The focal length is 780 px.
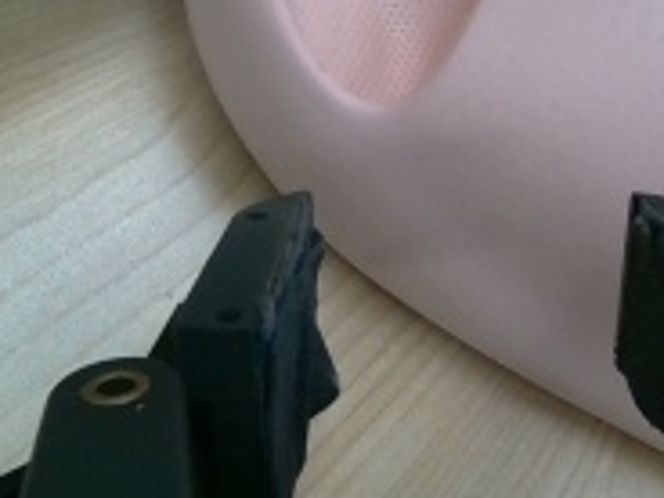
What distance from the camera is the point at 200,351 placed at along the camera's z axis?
0.243 feet

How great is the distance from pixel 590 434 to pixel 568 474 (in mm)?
11

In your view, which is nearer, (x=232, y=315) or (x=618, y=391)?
(x=232, y=315)

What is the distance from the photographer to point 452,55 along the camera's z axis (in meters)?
0.133

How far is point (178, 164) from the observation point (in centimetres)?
16.3

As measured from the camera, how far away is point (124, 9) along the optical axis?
171 mm

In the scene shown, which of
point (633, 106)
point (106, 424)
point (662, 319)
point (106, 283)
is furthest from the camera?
point (106, 283)

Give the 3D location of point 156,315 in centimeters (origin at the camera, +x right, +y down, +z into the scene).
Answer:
(-3.3, 1.3, 15.2)

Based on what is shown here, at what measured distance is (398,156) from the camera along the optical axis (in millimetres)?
138

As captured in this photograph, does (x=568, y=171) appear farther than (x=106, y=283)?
No

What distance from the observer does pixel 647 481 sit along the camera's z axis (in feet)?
0.569

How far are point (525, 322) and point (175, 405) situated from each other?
9.5cm

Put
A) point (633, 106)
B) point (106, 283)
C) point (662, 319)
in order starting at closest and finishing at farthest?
point (662, 319) → point (633, 106) → point (106, 283)

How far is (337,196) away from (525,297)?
40mm

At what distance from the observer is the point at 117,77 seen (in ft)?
0.543

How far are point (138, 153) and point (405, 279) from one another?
0.060 m

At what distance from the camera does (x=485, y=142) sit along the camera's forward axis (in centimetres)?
13.0

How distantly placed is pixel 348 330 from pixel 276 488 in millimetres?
86

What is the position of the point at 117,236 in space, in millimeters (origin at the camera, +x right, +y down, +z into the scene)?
(-41, -2, 155)

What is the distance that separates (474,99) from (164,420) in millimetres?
84

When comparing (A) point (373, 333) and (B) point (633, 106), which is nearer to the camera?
(B) point (633, 106)

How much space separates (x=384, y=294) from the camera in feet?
0.552

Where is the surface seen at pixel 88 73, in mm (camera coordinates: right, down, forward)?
(-50, -36, 164)
